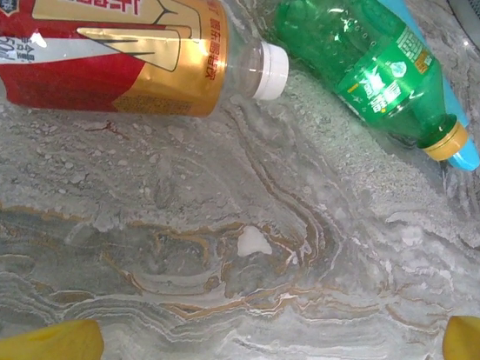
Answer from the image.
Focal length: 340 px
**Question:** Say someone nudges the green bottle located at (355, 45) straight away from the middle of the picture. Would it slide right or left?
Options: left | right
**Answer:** right

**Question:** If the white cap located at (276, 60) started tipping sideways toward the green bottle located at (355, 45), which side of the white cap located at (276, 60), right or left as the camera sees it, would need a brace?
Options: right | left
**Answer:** right

